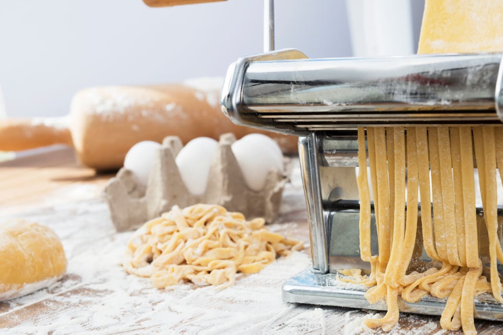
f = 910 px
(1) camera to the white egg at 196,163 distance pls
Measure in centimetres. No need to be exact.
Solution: Roughly 77 centimetres
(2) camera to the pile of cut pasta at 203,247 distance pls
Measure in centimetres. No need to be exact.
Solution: Roughly 63 centimetres
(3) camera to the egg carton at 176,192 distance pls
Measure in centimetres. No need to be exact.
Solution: Roughly 76 centimetres
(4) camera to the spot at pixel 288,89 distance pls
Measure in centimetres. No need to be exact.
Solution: Roughly 50 centimetres
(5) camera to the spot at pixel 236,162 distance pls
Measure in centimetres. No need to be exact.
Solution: Roughly 76 centimetres
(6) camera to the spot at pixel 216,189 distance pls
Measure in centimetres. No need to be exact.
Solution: Roughly 76 centimetres
